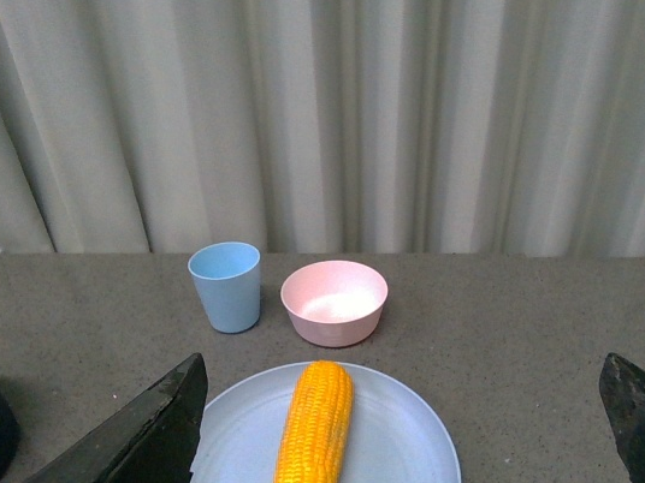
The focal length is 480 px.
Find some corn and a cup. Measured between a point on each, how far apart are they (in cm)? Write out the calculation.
Corn: pixel (311, 455), depth: about 35.0 cm
Cup: pixel (232, 309), depth: about 52.4 cm
Difference in the image plane: about 13.5 cm
Depth difference = 52.4 - 35.0 = 17.4 cm
Total distance = sqrt(difference in the image plane^2 + depth difference^2) = sqrt(13.5^2 + 17.4^2) = 22.0 cm
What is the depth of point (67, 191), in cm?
64.8
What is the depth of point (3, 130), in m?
0.625
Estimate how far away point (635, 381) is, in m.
0.089
